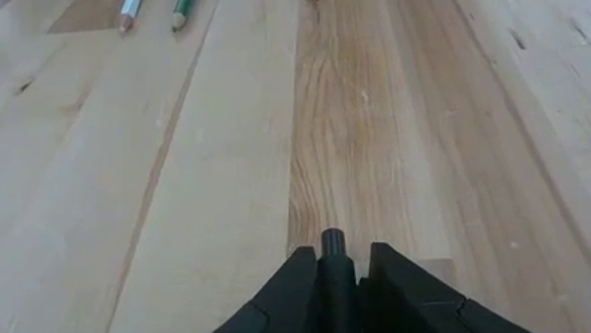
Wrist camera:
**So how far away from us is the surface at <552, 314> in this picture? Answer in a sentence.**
The camera is separated from the surface at <552, 314> by 8.6 centimeters.

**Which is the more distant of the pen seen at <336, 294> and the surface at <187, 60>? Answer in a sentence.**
Between the pen seen at <336, 294> and the surface at <187, 60>, the one lying at greater depth is the surface at <187, 60>.

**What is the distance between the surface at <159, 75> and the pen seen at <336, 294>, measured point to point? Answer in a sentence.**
Between the surface at <159, 75> and the pen seen at <336, 294>, the distance is 11.4 centimeters.

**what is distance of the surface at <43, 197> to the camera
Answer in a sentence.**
Measured from the camera, the surface at <43, 197> is 12.7 centimeters away.

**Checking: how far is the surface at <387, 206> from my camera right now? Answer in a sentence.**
In camera coordinates, the surface at <387, 206> has a depth of 11.0 centimeters.

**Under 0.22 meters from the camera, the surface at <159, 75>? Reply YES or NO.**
YES.

